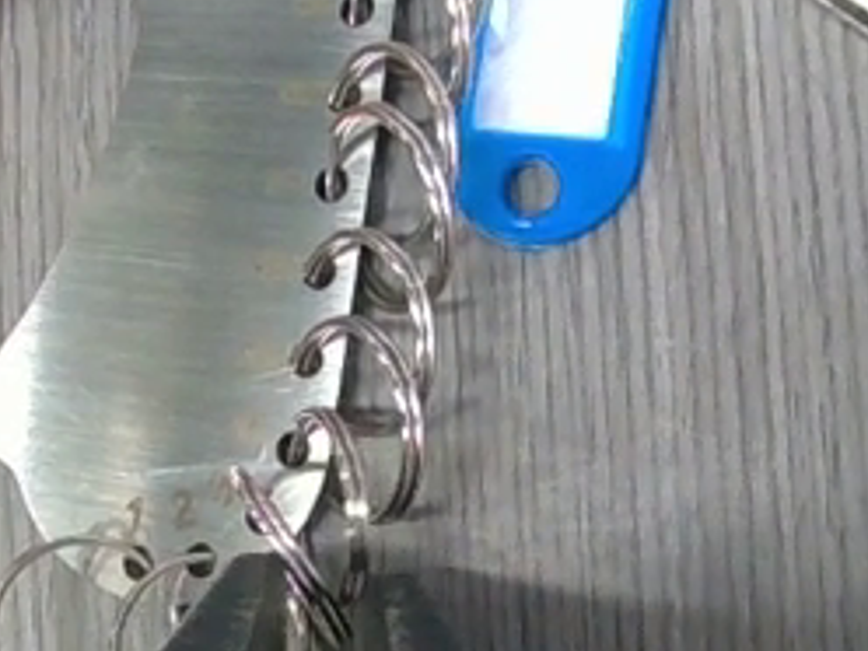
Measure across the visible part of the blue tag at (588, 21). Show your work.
Physical span ≈ 1.9 cm
Endpoints: (489, 15), (663, 27)
Span in the image = sqrt((663 - 489)^2 + (27 - 15)^2) = 174 px
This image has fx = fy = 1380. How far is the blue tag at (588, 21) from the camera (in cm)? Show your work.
Depth = focal length * physical span / span in the image = 1380 * 1.9 / 174 = 15.1 cm
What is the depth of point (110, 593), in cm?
16.8
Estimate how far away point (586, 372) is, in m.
0.146
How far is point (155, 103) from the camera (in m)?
0.167
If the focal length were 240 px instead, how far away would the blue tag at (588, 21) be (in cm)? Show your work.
Depth = focal length * physical span / span in the image = 240 * 1.9 / 174 = 2.6 cm
